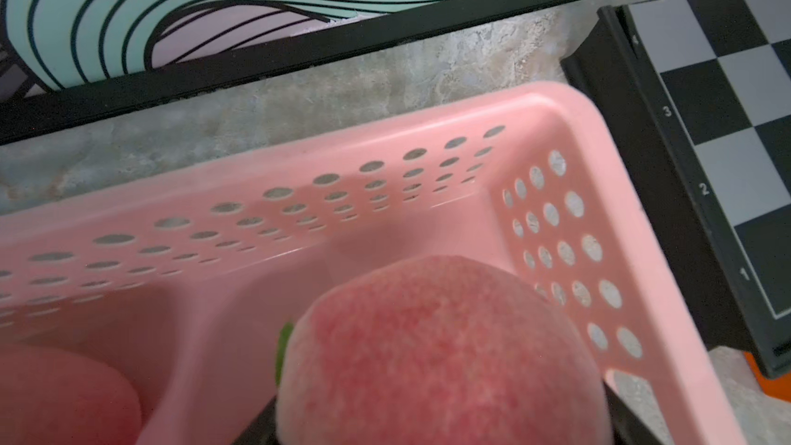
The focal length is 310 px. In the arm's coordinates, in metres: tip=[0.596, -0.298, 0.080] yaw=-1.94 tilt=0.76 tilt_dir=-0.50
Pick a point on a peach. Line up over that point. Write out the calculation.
Peach: pixel (87, 405)
Going straight down, the gripper lands at: (426, 340)
Error right in the picture ≈ -0.121 m
Error up in the picture ≈ -0.012 m
Picture right, in the arm's axes = (cos(yaw), sin(yaw)) = (cos(-1.94), sin(-1.94)) = (-0.361, -0.933)
Picture up, in the arm's axes = (-sin(yaw), cos(yaw)) = (0.933, -0.361)
Move = error right × picture right + error up × picture up = -0.121 × (-0.361, -0.933) + (-0.012) × (0.933, -0.361) = (0.032, 0.117) m
Goal = tip + move = (0.596, -0.298) + (0.032, 0.117) = (0.628, -0.181) m
Length of the move = √(0.032² + 0.117²) = 0.121 m
Lined up already (within 0.02 m)? 0.121 ≥ 0.02, so no
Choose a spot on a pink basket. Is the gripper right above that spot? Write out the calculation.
Pink basket: pixel (158, 275)
Going straight down, the gripper lands at: (426, 340)
Error right in the picture ≈ -0.115 m
Error up in the picture ≈ 0.029 m
Picture right, in the arm's axes = (cos(yaw), sin(yaw)) = (cos(-1.94), sin(-1.94)) = (-0.361, -0.933)
Picture up, in the arm's axes = (-sin(yaw), cos(yaw)) = (0.933, -0.361)
Move = error right × picture right + error up × picture up = -0.115 × (-0.361, -0.933) + 0.029 × (0.933, -0.361) = (0.069, 0.097) m
Goal = tip + move = (0.596, -0.298) + (0.069, 0.097) = (0.665, -0.201) m
Length of the move = √(0.069² + 0.097²) = 0.119 m
Lined up (within 0.02 m)? 0.119 ≥ 0.02, so no
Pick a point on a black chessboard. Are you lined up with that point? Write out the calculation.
Black chessboard: pixel (769, 56)
Going straight down, the gripper lands at: (426, 340)
Error right in the picture ≈ 0.188 m
Error up in the picture ≈ 0.140 m
Picture right, in the arm's axes = (cos(yaw), sin(yaw)) = (cos(-1.94), sin(-1.94)) = (-0.361, -0.933)
Picture up, in the arm's axes = (-sin(yaw), cos(yaw)) = (0.933, -0.361)
Move = error right × picture right + error up × picture up = 0.188 × (-0.361, -0.933) + 0.140 × (0.933, -0.361) = (0.063, -0.226) m
Goal = tip + move = (0.596, -0.298) + (0.063, -0.226) = (0.659, -0.524) m
Length of the move = √(0.063² + (-0.226)²) = 0.235 m
Lined up (within 0.02 m)? 0.235 ≥ 0.02, so no
